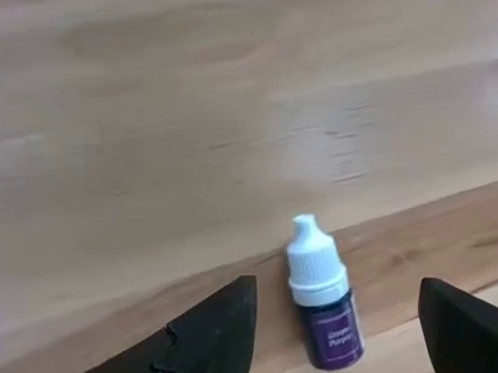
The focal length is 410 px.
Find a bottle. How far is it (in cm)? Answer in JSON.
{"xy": [318, 279], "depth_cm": 13.0}
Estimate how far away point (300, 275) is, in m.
0.131
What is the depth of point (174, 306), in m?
0.124
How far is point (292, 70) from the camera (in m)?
0.120
